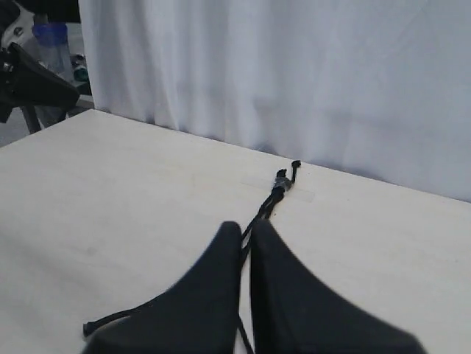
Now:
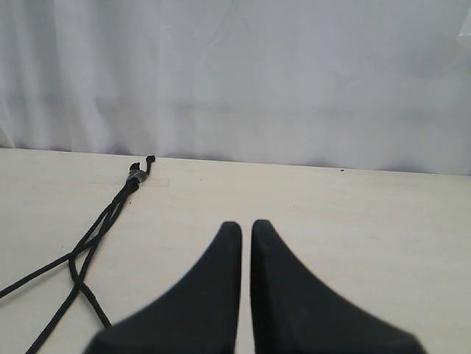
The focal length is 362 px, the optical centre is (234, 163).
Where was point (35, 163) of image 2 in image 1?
[194, 150]
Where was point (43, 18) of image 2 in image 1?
[219, 17]
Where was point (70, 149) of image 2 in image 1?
[223, 139]
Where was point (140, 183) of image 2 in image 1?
[285, 192]
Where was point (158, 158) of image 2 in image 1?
[303, 164]
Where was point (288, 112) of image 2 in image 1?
[467, 141]
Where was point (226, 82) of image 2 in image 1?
[396, 98]
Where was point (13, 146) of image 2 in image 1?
[177, 129]
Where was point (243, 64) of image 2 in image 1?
[422, 81]
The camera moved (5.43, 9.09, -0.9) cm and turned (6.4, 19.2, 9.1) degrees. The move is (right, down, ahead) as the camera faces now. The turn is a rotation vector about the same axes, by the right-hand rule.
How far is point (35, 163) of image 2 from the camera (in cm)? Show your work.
In image 1: (194, 150)
Lens distortion: small
With the camera's turn undone = (194, 150) rotated by (-6.4, -19.2, -9.1) degrees = (63, 209)
Disparity in y = 209 - 163 = 46 px
Pixels from centre = 209 - 163 = 46 px
Depth = (focal length * move down - pixels from centre * move ahead) / disparity = (362 * 9.09 - 46 * (-0.9)) / 46 = (3290.58 - (-41.4)) / 46 = 3331.98 / 46 = 72.4 cm
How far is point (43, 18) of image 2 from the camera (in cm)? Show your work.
In image 1: (219, 17)
Lens distortion: small
With the camera's turn undone = (219, 17) rotated by (-6.4, -19.2, -9.1) degrees = (73, 67)
Disparity in y = 67 - 18 = 49 px
Pixels from centre = 67 - 163 = -96 px
Depth = (focal length * move down - pixels from centre * move ahead) / disparity = (362 * 9.09 - (-96) * (-0.9)) / 49 = (3290.58 - 86.4) / 49 = 3204.18 / 49 = 65.4 cm
